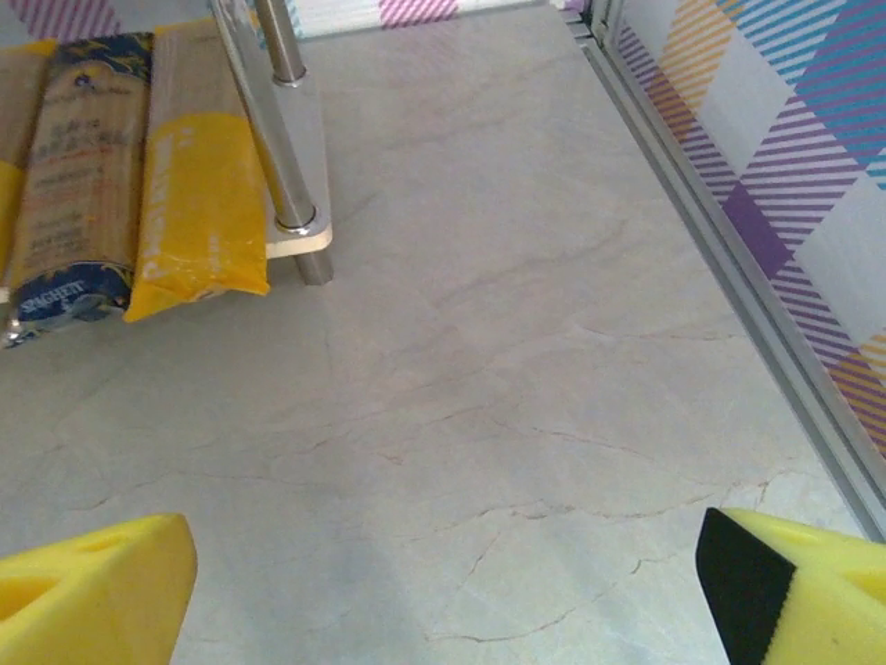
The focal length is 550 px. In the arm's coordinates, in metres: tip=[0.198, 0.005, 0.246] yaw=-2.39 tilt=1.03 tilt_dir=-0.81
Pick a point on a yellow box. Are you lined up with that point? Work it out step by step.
Yellow box: at (201, 194)
Going straight down, the gripper lands at: (452, 636)
Offset right in the image: about -0.150 m
Offset up in the image: about 0.231 m
Image right, in the arm's axes = (cos(yaw), sin(yaw)) = (cos(-2.39), sin(-2.39)) = (-0.731, -0.683)
Image up, in the arm's axes = (-sin(yaw), cos(yaw)) = (0.683, -0.731)
Move = offset right * image right + offset up * image up = -0.150 * (-0.731, -0.683) + 0.231 * (0.683, -0.731) = (0.267, -0.066) m
Target = tip + move = (0.198, 0.005) + (0.267, -0.066) = (0.465, -0.061) m
Length of the move = sqrt(0.267^2 + (-0.066)^2) = 0.275 m
Lined up (within 0.02 m)? 0.275 >= 0.02, so no
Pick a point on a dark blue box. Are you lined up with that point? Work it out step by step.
Dark blue box: at (76, 182)
Going straight down, the gripper lands at: (452, 636)
Offset right in the image: about -0.240 m
Offset up in the image: about 0.253 m
Image right, in the arm's axes = (cos(yaw), sin(yaw)) = (cos(-2.39), sin(-2.39)) = (-0.731, -0.683)
Image up, in the arm's axes = (-sin(yaw), cos(yaw)) = (0.683, -0.731)
Move = offset right * image right + offset up * image up = -0.240 * (-0.731, -0.683) + 0.253 * (0.683, -0.731) = (0.348, -0.021) m
Target = tip + move = (0.198, 0.005) + (0.348, -0.021) = (0.546, -0.016) m
Length of the move = sqrt(0.348^2 + (-0.021)^2) = 0.349 m
Lined up (within 0.02 m)? 0.349 >= 0.02, so no
